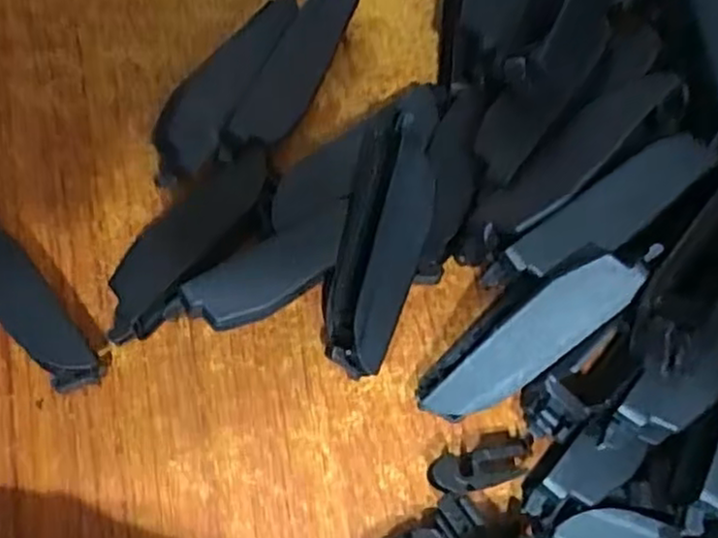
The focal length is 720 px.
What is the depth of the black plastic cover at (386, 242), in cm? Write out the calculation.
Endpoints: (419, 113), (348, 376)
Real size ≈ 7.9 cm
Apparent size = √((419 - 348)² + (376 - 113)²) = 272 px
Depth = focal length × real size / apparent size = 720 × 7.9 / 272 = 20.9 cm
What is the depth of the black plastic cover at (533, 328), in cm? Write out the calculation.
Endpoints: (426, 412), (626, 262)
Real size ≈ 6.9 cm
Apparent size = √((626 - 426)² + (412 - 262)²) = 250 px
Depth = focal length × real size / apparent size = 720 × 6.9 / 250 = 19.9 cm
